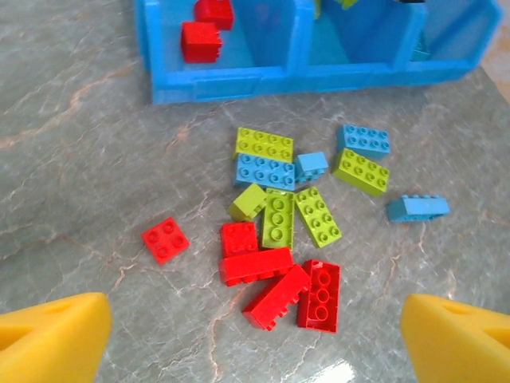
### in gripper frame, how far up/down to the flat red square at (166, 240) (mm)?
down by 89 millimeters

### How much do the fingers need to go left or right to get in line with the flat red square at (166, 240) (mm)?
left by 80 millimeters

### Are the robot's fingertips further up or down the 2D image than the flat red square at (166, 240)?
down

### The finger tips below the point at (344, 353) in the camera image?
no

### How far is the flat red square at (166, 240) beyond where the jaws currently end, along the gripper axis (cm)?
16.3 centimeters

